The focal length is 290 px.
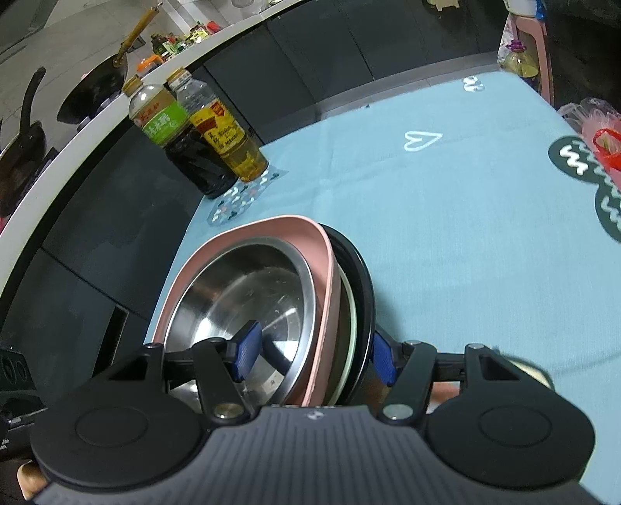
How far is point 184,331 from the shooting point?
7.22 inches

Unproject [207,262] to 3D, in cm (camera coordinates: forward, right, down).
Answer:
(18.9, -7.2, 0.3)

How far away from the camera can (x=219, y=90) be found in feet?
2.583

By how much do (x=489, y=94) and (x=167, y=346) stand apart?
17.97 inches

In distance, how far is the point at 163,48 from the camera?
3.272 ft

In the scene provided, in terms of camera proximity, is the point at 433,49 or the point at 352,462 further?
the point at 433,49

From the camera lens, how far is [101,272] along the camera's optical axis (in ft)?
1.343

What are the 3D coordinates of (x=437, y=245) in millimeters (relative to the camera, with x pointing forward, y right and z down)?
(221, 102, -10)

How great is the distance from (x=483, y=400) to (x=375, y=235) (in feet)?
0.700

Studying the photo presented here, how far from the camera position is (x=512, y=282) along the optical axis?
170 mm

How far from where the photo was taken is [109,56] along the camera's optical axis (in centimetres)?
53.5

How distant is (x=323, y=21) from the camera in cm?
115.1

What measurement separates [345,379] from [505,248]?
0.538 feet

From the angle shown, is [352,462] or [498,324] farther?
[498,324]

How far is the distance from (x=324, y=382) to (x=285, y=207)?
0.901 ft

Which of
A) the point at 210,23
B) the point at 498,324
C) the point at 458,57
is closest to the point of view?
the point at 498,324

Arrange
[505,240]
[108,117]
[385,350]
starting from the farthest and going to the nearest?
1. [108,117]
2. [505,240]
3. [385,350]

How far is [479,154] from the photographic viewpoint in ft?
0.815

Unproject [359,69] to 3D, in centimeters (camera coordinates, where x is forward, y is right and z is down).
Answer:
(137.3, 26.5, -106.5)

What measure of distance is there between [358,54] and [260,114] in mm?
796

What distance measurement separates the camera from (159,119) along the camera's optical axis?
351mm

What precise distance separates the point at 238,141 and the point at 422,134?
0.261 meters

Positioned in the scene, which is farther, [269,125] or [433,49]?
[433,49]
